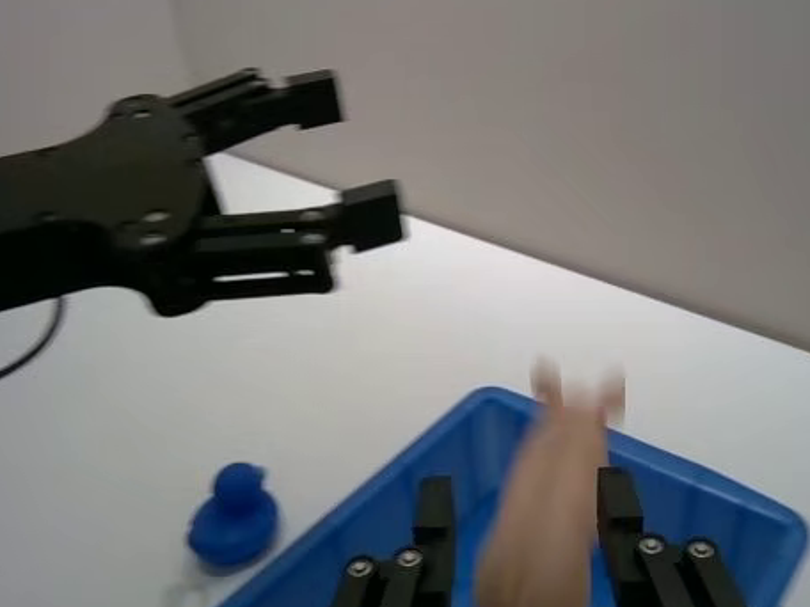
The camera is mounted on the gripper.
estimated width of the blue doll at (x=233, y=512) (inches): 1.7
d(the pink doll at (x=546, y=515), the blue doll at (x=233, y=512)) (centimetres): 26.4
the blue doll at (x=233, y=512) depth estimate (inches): 14.6
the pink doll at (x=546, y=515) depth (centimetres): 16.4
